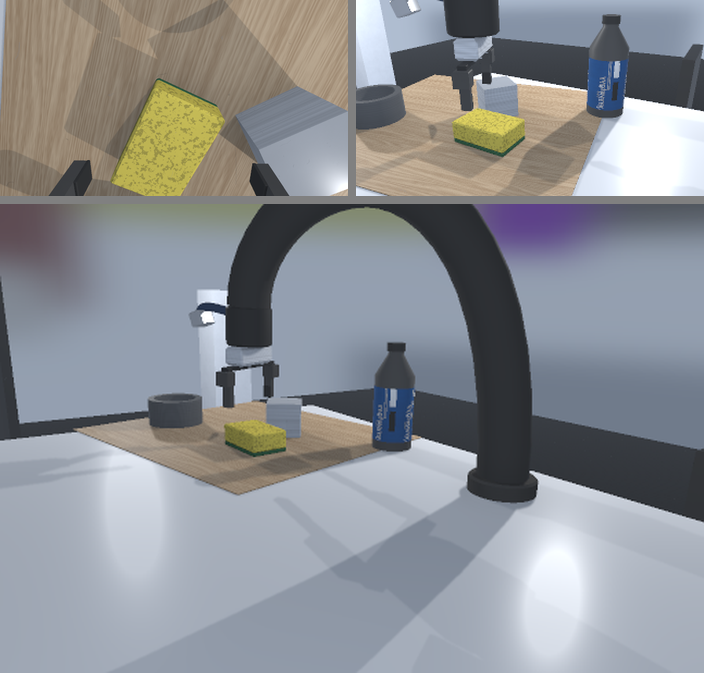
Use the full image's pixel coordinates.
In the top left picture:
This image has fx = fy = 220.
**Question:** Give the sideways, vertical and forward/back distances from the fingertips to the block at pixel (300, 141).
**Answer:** 9 cm to the right, 1 cm up, 1 cm forward

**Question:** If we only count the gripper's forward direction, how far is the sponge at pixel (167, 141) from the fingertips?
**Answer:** ~4 cm

